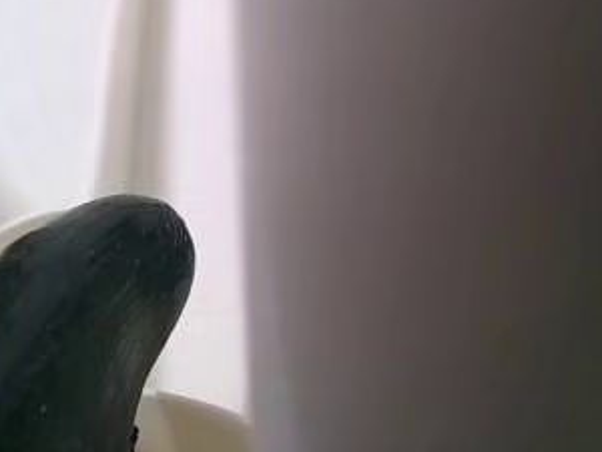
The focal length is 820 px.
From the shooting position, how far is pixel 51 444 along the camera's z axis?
0.07m

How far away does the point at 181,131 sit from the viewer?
0.24 m

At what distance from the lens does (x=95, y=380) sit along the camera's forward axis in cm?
7.3

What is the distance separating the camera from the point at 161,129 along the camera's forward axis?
0.24m

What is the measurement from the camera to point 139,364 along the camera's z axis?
8.5cm

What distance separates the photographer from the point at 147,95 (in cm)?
26.0

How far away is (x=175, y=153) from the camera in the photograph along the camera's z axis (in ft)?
0.76

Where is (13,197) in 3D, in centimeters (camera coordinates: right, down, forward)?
(-7.8, -0.8, 22.5)

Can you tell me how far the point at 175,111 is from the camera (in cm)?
25.0

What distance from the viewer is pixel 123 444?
8.2 cm
